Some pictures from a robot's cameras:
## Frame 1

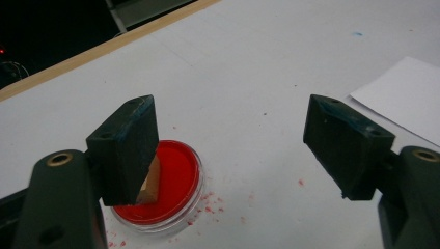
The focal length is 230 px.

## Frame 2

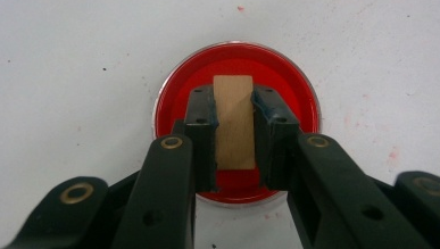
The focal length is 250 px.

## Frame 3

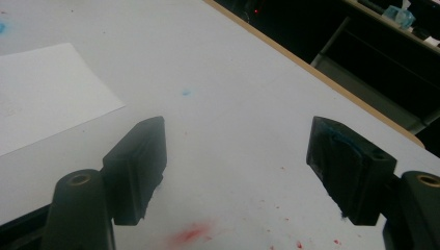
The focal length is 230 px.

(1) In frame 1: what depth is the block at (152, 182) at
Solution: ~0.173 m
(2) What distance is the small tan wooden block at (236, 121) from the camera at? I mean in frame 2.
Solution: ~0.101 m
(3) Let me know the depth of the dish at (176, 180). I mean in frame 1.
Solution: ~0.186 m
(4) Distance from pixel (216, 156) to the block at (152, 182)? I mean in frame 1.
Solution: ~0.063 m
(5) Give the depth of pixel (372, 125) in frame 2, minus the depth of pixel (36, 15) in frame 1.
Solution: -1.264 m
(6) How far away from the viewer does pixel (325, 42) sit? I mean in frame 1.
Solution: ~0.298 m
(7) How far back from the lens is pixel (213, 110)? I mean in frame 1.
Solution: ~0.249 m
